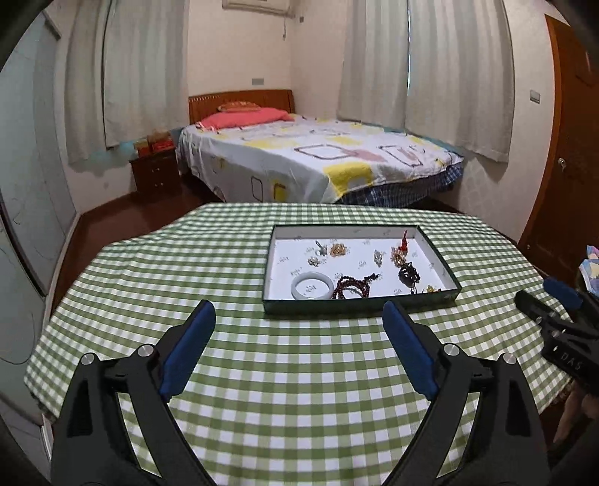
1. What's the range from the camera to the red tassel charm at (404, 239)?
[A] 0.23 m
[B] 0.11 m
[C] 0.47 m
C
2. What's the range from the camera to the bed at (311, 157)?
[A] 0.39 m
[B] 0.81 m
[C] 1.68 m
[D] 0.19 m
B
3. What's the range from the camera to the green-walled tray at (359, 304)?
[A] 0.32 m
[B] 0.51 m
A
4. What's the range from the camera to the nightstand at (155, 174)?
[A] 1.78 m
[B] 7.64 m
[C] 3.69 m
A
